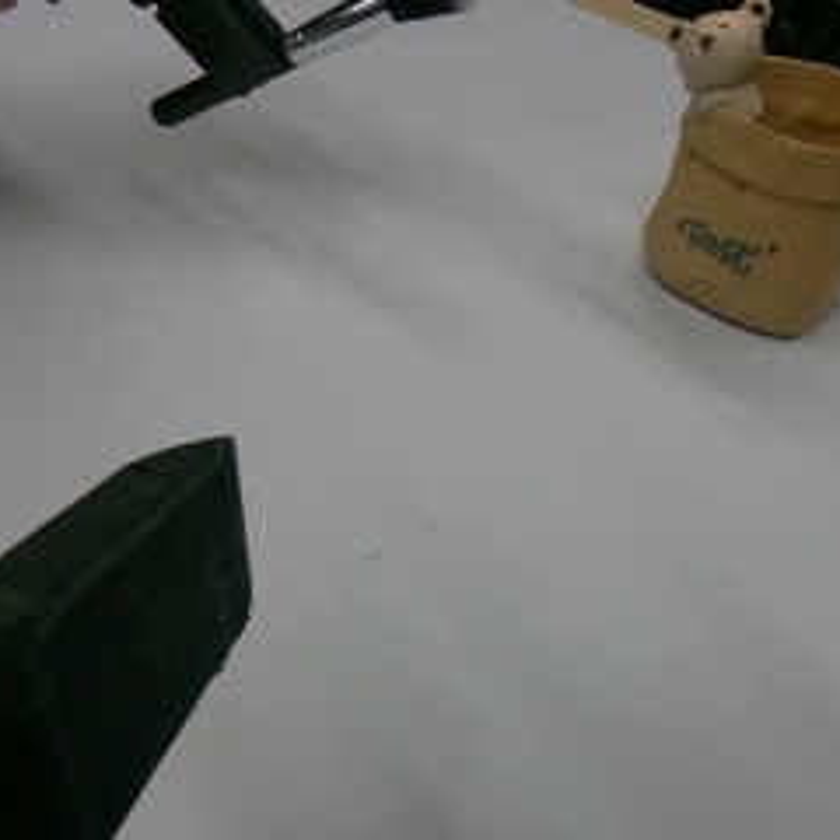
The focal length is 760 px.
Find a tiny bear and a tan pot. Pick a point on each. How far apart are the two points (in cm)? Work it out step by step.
Tiny bear: at (712, 43), depth ≈ 24.0 cm
Tan pot: at (761, 225), depth ≈ 26.0 cm
Gap in the image plane ≈ 5.7 cm
Depth gap = 26.0 − 24.0 = 2.0 cm
Straight-line distance = √(gap in the image plane² + depth gap²) = √(5.7² + 2.0²) = 6.0 cm
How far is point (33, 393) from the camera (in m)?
0.248
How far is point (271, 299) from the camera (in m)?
0.289
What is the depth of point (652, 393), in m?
0.265
